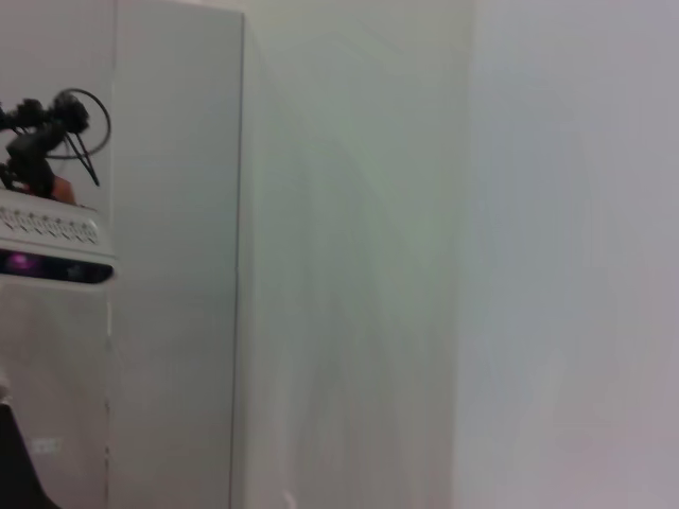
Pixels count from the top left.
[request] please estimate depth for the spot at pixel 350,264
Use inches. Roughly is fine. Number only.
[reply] 43
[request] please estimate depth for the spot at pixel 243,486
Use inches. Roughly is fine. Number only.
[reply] 66
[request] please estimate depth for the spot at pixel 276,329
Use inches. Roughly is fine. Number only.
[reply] 56
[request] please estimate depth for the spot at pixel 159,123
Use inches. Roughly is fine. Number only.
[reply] 66
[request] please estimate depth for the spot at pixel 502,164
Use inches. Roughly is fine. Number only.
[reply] 28
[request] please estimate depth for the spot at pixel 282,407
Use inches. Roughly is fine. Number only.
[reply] 55
